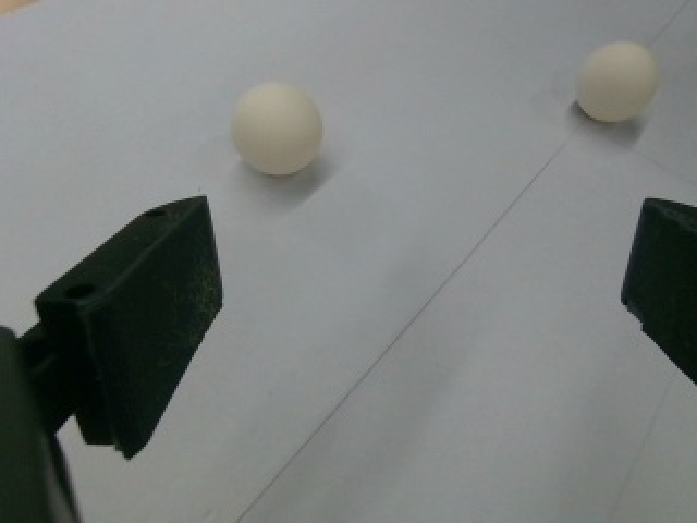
Which is the more distant of point x=634, y=221 and point x=539, y=73?
point x=539, y=73

How far is point x=44, y=162 away from point x=506, y=447, in mm?
229

Find the distance between point x=142, y=428 and the camera. I need it in mm.
74

what depth is point x=506, y=447 at
I need it in mm.
156

From this vantage point, how far off is point x=138, y=99, in mm?
250

Tell me the distance from the viewpoint to point x=321, y=295. I need it in mm.
188

